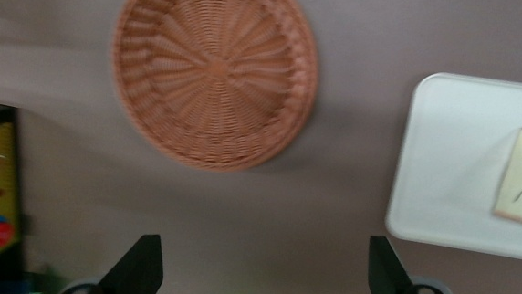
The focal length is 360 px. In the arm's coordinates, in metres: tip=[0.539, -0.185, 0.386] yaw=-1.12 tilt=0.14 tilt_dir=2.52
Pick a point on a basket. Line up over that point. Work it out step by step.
Basket: pixel (215, 74)
Spot straight below the gripper: (315, 103)
Error right in the picture ≈ -0.149 m
Error up in the picture ≈ 0.045 m
Picture right, in the arm's axes = (cos(yaw), sin(yaw)) = (cos(-1.12), sin(-1.12)) = (0.436, -0.900)
Picture up, in the arm's axes = (-sin(yaw), cos(yaw)) = (0.900, 0.436)
Move = error right × picture right + error up × picture up = -0.149 × (0.436, -0.900) + 0.045 × (0.900, 0.436) = (-0.024, 0.154) m
Target = tip + move = (0.539, -0.185) + (-0.024, 0.154) = (0.515, -0.031) m
Length of the move = √((-0.024)² + 0.154²) = 0.156 m
Lined up before the move (within 0.02 m)? 0.156 ≥ 0.02, so no
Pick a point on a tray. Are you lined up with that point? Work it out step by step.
Tray: pixel (465, 121)
Spot straight below the gripper: (315, 103)
Error right in the picture ≈ 0.220 m
Error up in the picture ≈ -0.024 m
Picture right, in the arm's axes = (cos(yaw), sin(yaw)) = (cos(-1.12), sin(-1.12)) = (0.436, -0.900)
Picture up, in the arm's axes = (-sin(yaw), cos(yaw)) = (0.900, 0.436)
Move = error right × picture right + error up × picture up = 0.220 × (0.436, -0.900) + (-0.024) × (0.900, 0.436) = (0.074, -0.208) m
Target = tip + move = (0.539, -0.185) + (0.074, -0.208) = (0.613, -0.393) m
Length of the move = √(0.074² + (-0.208)²) = 0.221 m
Lined up (within 0.02 m)? 0.221 ≥ 0.02, so no
